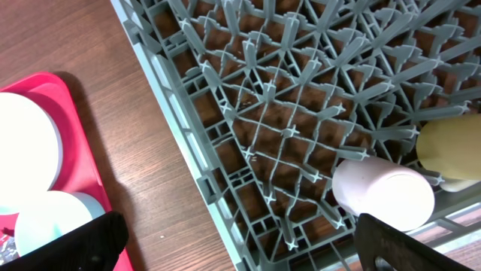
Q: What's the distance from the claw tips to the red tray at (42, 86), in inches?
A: 17 inches
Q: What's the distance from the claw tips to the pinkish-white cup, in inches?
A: 7 inches
